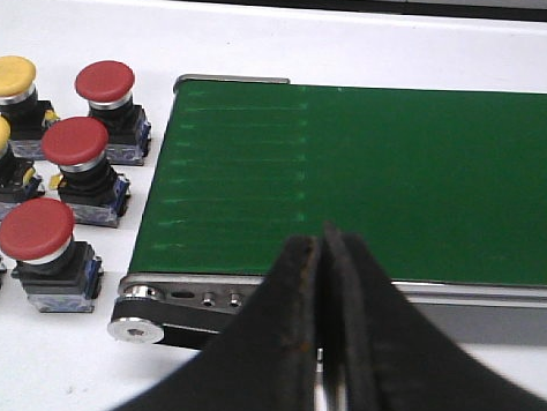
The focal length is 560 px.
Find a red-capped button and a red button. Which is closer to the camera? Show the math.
Red-capped button: pixel (105, 81), depth ≈ 37.4 cm
Red button: pixel (75, 141), depth ≈ 33.9 cm
Depths: 33.9 < 37.4
Closer to the camera: red button
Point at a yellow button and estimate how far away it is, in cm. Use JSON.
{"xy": [8, 75], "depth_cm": 37.4}
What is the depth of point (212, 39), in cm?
52.4
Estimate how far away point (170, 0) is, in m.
0.565
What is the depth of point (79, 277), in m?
0.324
